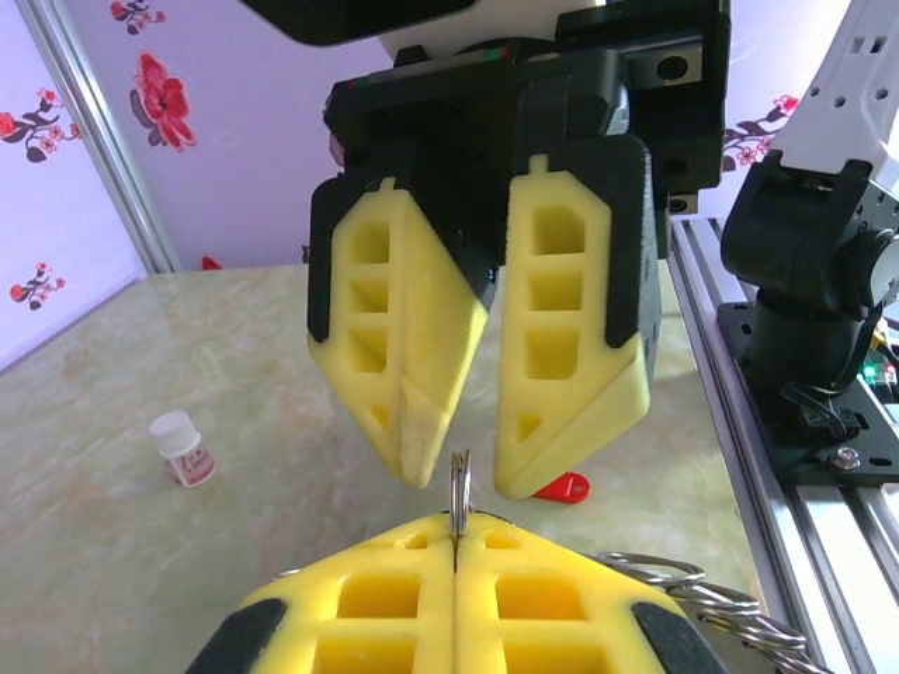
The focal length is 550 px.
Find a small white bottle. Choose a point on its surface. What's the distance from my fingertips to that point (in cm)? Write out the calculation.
Where the fingertips would meet: pixel (455, 509), depth: about 9.5 cm
Small white bottle: pixel (186, 455), depth: about 38.4 cm
Forward = object depth - fingertip depth = 38.4 - 9.5 = 28.9 cm
Right of the fingertips: about -18.5 cm
Down from the fingertips: about 5.4 cm
Total distance = sqrt(forward^2 + right^2 + down^2) = sqrt(28.9^2 + (-18.5)^2 + 5.4^2) = 34.7 cm
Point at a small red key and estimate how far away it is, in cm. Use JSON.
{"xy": [569, 487], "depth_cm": 33.6}
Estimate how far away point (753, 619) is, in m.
0.251
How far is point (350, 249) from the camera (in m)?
0.125
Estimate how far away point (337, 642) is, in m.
0.058
